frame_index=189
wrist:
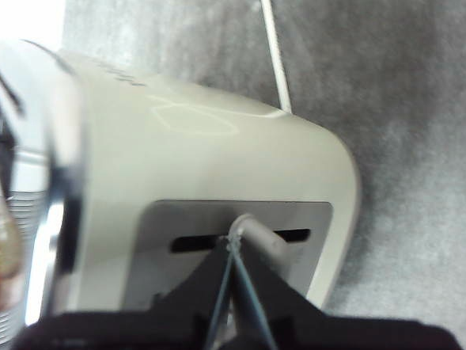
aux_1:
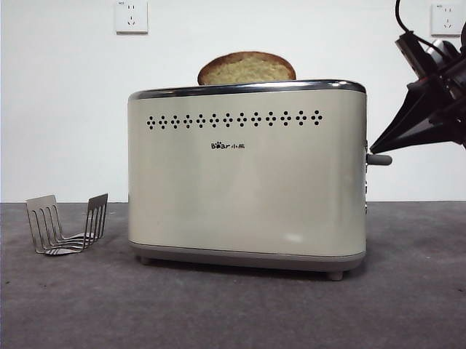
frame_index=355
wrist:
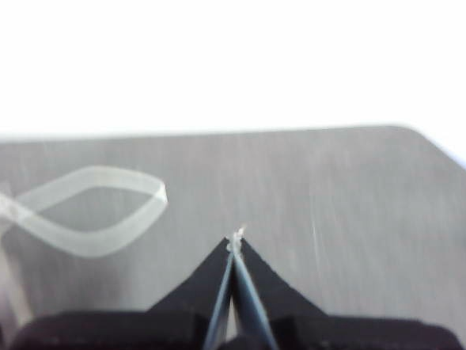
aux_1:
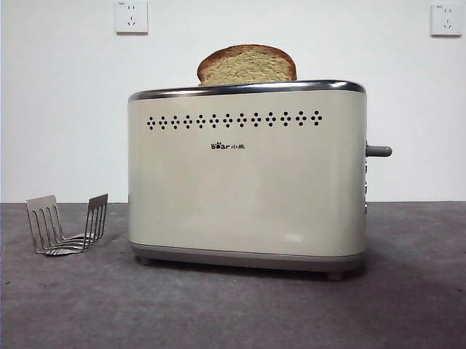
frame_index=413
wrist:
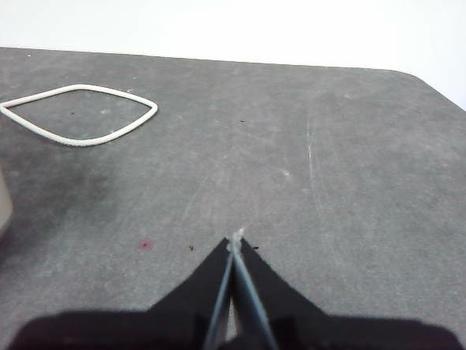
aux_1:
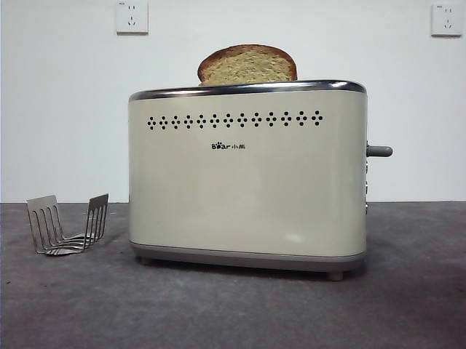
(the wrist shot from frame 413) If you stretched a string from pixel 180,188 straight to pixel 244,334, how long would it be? 25.9 centimetres.
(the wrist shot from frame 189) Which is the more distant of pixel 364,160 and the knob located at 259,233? Pixel 364,160.
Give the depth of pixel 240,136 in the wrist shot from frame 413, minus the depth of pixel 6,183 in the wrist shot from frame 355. -12.9 centimetres.
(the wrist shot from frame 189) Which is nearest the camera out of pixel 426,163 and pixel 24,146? Pixel 24,146.
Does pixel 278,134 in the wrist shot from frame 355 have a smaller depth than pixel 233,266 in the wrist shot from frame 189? Nope.
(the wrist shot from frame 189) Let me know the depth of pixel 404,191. 19.6 centimetres.
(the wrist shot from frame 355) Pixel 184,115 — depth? 72.9 centimetres.
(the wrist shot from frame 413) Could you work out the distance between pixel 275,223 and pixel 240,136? 16.5 centimetres.
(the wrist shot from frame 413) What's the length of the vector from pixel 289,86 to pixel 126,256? 44.7 centimetres.
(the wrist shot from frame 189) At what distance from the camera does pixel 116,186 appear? 11.2 centimetres.
